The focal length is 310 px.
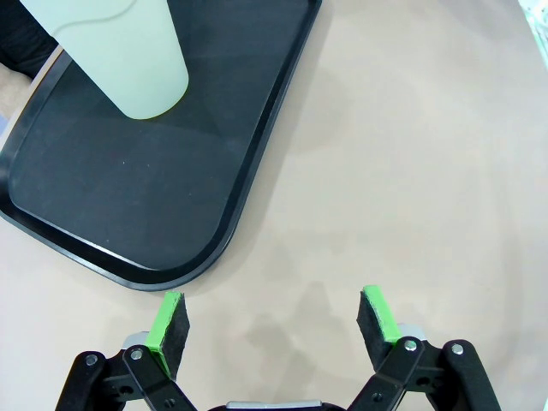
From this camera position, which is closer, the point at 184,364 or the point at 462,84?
the point at 184,364

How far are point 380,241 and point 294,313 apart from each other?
73 mm

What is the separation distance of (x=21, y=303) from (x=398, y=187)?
12.44 inches

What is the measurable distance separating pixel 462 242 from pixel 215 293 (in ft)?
0.569

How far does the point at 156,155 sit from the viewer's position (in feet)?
0.719

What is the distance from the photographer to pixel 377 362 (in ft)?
0.339

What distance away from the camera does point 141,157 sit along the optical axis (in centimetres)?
22.0

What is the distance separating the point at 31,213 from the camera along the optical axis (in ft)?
0.697

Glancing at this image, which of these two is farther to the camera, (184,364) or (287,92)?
(287,92)

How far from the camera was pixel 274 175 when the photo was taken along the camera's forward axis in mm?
212

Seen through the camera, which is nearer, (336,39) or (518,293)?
(518,293)

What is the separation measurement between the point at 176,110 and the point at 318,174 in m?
0.123

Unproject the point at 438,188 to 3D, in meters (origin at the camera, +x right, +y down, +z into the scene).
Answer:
(0.120, -0.016, 0.203)

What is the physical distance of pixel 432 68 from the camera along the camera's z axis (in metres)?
0.237

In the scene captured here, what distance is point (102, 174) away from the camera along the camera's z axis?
218 millimetres

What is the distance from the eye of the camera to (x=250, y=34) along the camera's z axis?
25.1 cm

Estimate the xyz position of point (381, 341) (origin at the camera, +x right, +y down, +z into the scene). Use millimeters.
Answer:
(39, 47, 101)

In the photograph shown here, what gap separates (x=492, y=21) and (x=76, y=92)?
48.4cm

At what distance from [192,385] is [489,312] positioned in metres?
0.209

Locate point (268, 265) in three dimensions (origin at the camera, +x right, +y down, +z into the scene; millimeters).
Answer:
(-3, 34, 194)

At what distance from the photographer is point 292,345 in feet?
0.585
